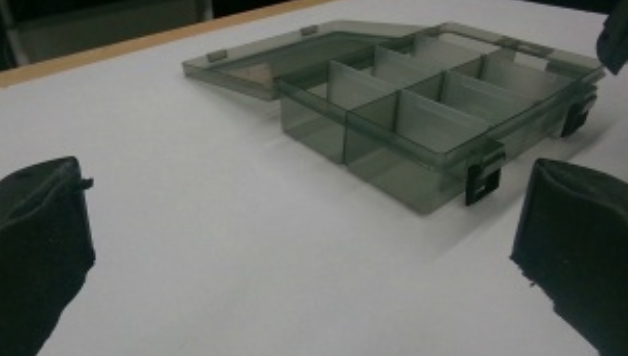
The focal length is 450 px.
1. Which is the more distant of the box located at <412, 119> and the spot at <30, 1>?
spot at <30, 1>
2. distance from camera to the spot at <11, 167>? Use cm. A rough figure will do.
28
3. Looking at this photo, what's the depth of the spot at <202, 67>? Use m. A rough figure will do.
0.39
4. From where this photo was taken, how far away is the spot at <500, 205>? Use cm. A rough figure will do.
27
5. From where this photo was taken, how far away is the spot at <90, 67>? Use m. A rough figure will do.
0.43
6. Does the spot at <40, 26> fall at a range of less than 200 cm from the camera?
Yep.
